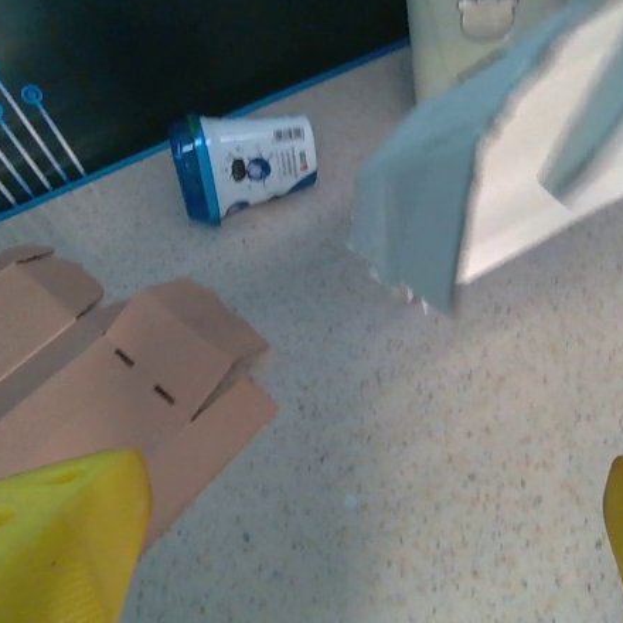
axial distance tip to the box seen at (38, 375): 24.3 cm
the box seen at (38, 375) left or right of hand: left
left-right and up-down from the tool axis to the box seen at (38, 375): left 23.9 cm, then down 16.2 cm
